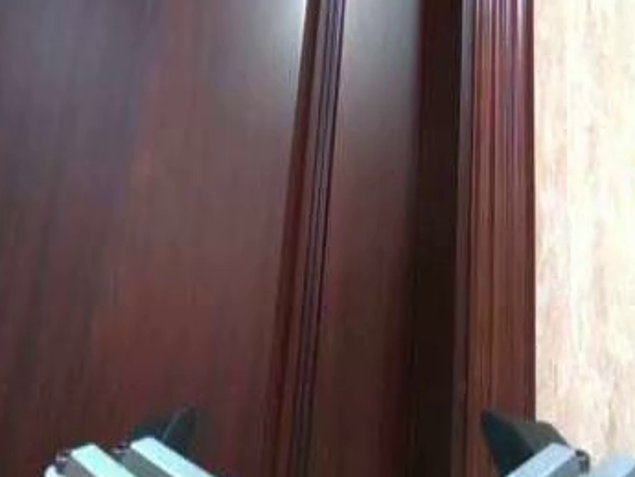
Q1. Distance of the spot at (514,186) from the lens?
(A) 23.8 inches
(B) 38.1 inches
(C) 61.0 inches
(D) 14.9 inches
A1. A

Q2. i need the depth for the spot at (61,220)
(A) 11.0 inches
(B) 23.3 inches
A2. B

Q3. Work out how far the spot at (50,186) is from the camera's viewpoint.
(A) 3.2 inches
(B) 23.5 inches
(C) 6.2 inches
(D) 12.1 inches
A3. B

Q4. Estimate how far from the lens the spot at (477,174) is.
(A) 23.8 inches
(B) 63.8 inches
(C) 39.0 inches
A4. A

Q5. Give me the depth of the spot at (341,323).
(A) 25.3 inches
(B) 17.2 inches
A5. A

